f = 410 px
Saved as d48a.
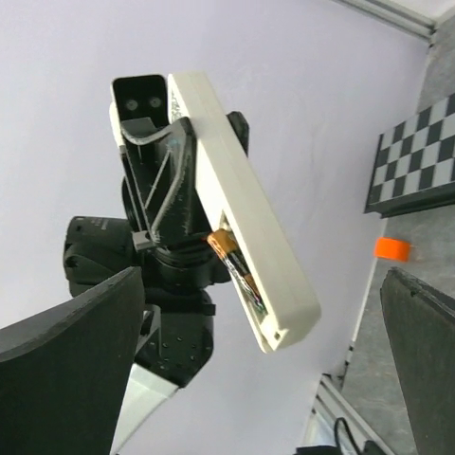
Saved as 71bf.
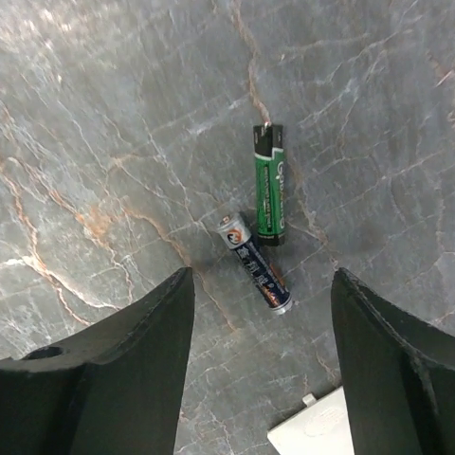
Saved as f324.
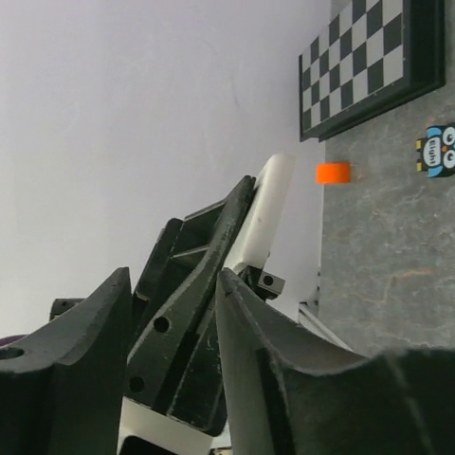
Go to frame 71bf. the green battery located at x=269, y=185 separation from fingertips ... 3.3 cm.
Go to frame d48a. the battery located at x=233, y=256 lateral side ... Left.
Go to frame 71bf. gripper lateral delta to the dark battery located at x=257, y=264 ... Left by 0.2 cm.
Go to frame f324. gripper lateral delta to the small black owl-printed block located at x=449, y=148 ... Right by 27.4 cm.
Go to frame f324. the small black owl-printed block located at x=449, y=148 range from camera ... 40.7 cm.
